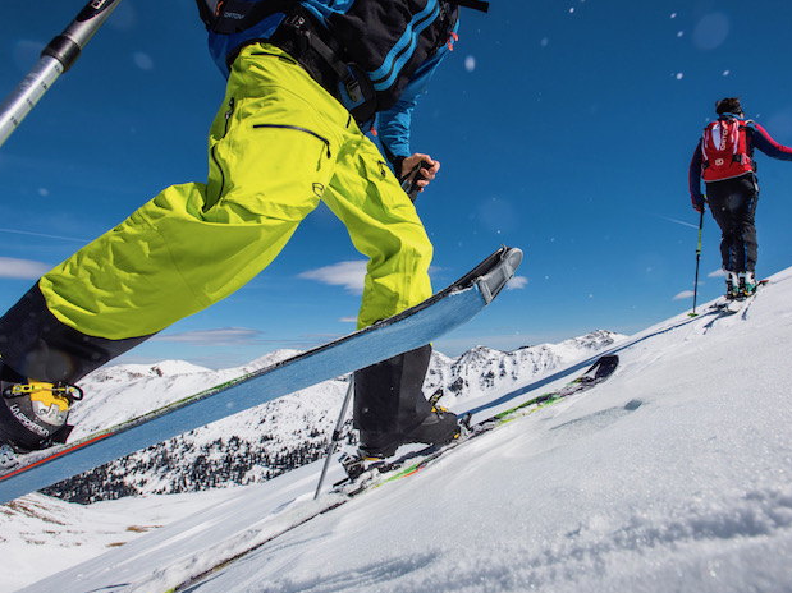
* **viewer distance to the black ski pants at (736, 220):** 363 centimeters
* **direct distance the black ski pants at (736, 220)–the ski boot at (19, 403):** 416 centimeters
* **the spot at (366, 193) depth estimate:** 156 centimeters
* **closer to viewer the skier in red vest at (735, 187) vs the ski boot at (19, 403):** The ski boot
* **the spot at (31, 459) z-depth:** 116 centimeters
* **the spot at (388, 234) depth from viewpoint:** 151 centimeters
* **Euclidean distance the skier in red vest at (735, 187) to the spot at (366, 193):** 328 centimeters
